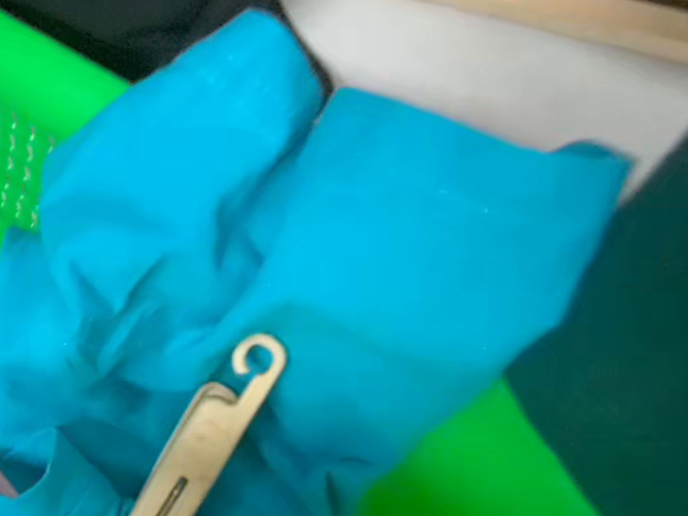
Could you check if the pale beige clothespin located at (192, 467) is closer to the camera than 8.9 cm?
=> No
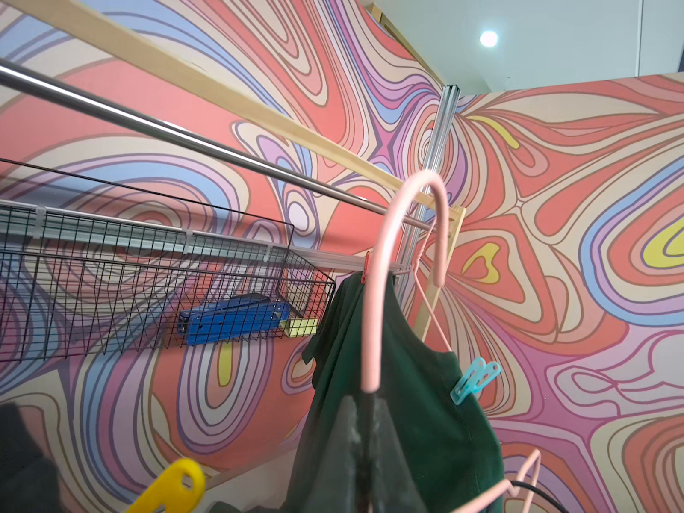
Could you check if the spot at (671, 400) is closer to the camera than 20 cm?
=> No
